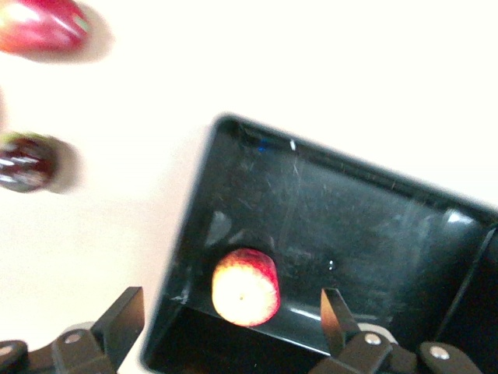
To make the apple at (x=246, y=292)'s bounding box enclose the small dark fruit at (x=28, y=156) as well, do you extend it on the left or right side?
Left.
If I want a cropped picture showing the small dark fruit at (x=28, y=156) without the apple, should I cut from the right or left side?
Right.
